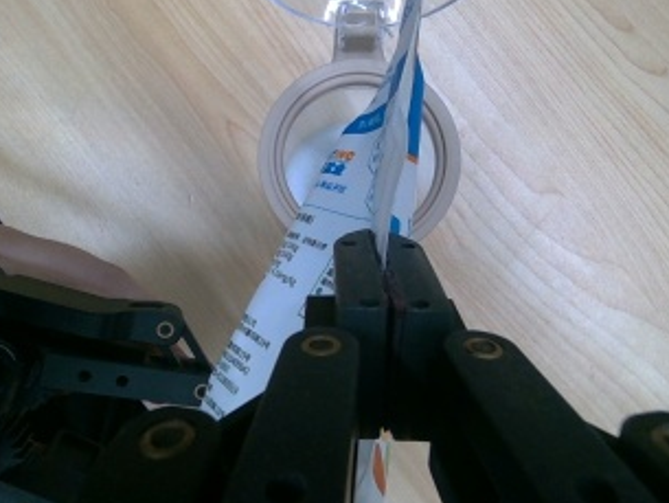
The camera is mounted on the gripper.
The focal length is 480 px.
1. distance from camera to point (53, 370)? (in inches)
Its depth is about 5.3 in.
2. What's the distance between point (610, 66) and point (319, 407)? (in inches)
My estimate is 12.1 in.
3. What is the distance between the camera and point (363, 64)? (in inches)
I'd estimate 7.3 in.
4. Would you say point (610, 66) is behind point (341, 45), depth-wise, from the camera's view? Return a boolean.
True
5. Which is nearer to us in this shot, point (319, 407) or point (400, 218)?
Pretty sure it's point (319, 407).
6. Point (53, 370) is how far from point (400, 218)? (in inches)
That's roughly 4.2 in.
